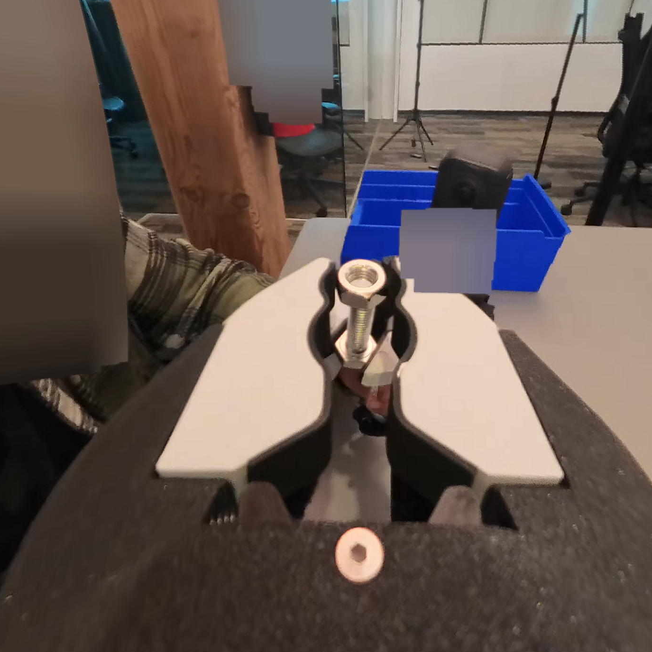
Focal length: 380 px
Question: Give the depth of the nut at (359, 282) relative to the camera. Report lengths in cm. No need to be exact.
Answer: Maybe 13 cm.

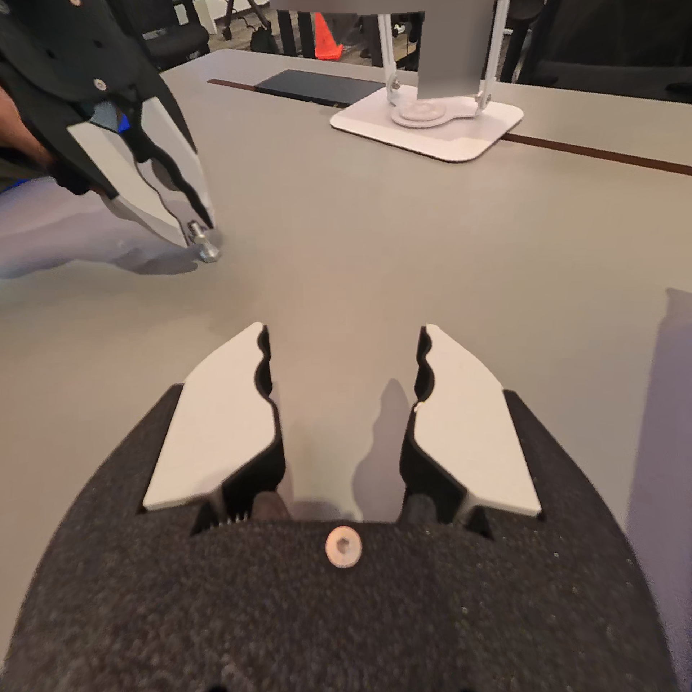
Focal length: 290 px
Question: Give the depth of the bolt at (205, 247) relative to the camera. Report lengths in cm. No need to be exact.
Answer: Maybe 27 cm.

